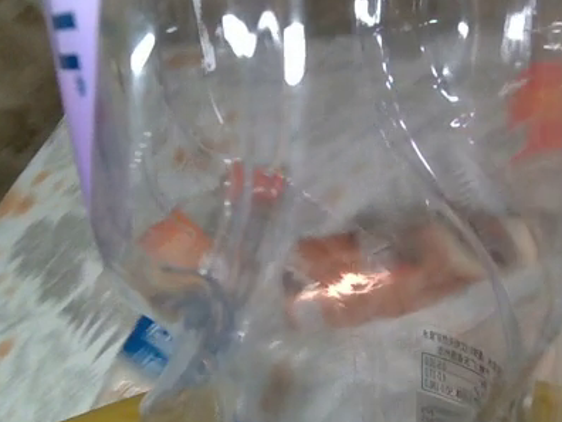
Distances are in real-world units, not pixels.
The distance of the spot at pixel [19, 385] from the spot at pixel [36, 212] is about 0.211 m.
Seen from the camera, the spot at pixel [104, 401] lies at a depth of 0.448 m.
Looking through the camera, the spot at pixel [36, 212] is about 0.651 m away.
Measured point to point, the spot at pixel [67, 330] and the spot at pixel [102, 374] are 0.073 m apart.
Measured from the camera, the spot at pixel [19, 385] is 0.509 m away.
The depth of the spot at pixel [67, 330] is 0.516 m.
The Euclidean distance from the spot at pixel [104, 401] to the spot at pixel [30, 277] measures 0.198 m.
